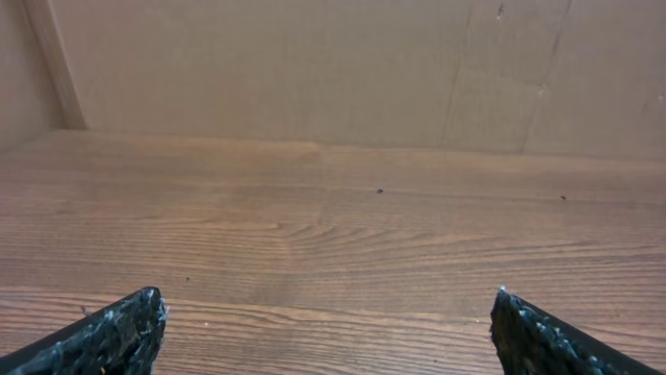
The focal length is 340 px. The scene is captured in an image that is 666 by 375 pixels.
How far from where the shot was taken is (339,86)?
1.897ft

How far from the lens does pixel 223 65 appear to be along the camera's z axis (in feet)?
1.872

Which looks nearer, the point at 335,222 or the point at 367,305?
the point at 367,305

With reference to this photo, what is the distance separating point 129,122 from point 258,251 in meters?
0.448

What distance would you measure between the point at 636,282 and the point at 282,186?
16.35 inches

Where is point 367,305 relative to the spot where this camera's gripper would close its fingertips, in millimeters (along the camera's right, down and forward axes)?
(31, 72, 208)

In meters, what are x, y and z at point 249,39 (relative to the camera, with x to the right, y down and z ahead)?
(-0.139, -0.243, 0.549)

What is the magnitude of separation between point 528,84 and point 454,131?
13.8 cm

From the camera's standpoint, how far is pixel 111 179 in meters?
0.482

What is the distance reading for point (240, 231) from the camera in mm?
389

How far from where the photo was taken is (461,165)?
55.9 centimetres

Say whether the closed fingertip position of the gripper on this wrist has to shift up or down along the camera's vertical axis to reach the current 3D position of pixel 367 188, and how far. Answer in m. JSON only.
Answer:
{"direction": "up", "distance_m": 0.034}

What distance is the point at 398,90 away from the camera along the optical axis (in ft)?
1.887

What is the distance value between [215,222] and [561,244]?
15.93 inches

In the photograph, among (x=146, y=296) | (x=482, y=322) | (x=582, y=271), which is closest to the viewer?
(x=146, y=296)

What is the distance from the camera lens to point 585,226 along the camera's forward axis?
420 mm

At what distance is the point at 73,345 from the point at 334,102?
560 mm

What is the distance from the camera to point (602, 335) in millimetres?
284

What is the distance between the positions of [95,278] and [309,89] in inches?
16.21

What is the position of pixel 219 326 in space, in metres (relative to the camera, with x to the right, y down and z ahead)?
(-0.096, 0.115, 0.279)

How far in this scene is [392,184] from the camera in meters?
0.495

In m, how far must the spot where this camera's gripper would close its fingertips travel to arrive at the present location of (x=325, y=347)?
0.194

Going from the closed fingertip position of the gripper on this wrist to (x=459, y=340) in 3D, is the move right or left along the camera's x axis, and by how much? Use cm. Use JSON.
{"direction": "right", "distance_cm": 10.4}

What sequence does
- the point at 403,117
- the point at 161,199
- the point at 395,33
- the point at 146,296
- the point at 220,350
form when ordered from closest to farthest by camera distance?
the point at 146,296
the point at 220,350
the point at 161,199
the point at 395,33
the point at 403,117

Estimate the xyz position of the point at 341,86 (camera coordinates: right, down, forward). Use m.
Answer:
(0.013, -0.172, 0.578)

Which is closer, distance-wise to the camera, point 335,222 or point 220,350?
point 220,350

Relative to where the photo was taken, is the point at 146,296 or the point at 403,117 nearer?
the point at 146,296
